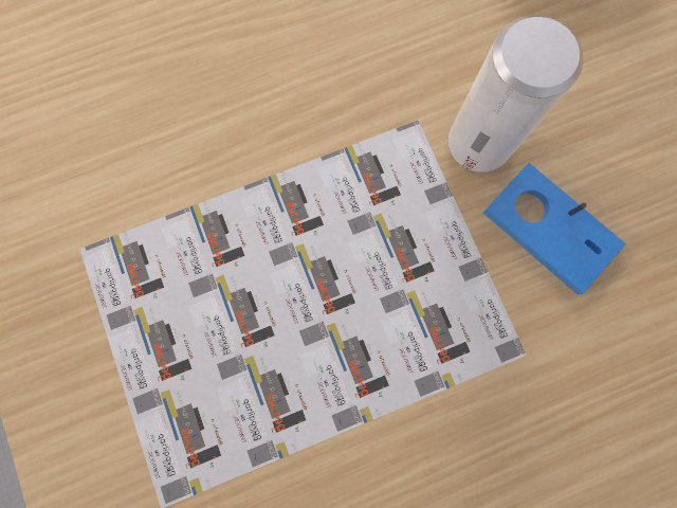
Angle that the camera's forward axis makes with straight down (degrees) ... 11
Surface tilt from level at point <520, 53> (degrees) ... 0
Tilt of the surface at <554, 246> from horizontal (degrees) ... 0
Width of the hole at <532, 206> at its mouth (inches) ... 1.1
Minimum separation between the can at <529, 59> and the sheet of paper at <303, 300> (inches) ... 0.5
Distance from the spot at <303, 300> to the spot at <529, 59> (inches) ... 9.0
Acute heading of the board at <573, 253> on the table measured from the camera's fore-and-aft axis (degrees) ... 46
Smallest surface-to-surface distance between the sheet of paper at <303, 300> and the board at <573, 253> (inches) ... 0.6
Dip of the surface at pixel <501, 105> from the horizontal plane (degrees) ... 90
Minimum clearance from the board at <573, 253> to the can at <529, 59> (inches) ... 0.6
